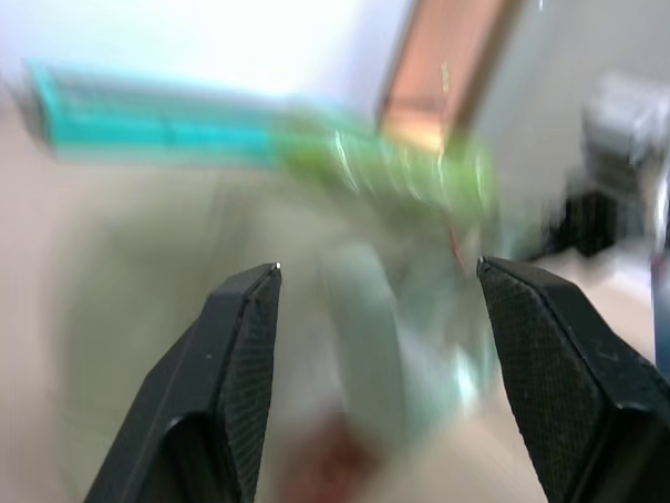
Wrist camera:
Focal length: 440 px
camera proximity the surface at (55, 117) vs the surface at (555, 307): The surface at (555, 307).
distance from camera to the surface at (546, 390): 6.8cm.
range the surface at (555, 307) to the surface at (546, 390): 1.3cm.
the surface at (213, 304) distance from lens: 7.5cm.
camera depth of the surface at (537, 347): 7.1cm.
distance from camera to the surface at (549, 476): 6.9cm.
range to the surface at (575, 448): 6.1cm.
